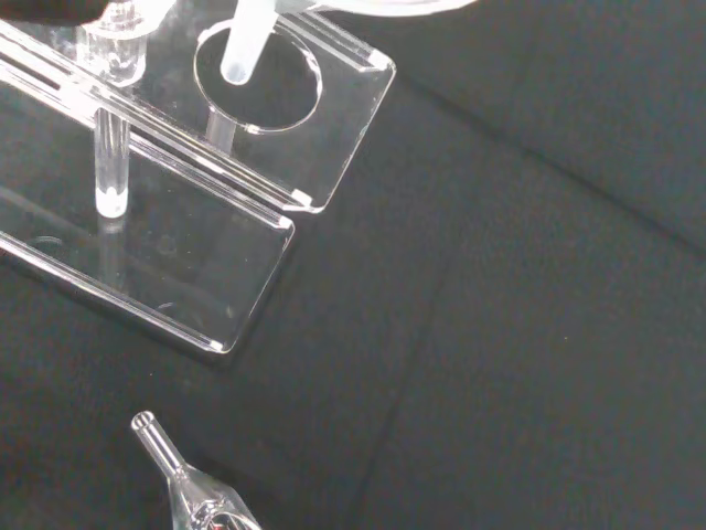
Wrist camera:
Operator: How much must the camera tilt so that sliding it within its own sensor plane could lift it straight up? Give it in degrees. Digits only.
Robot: 62
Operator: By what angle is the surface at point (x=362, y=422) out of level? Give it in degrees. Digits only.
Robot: 0
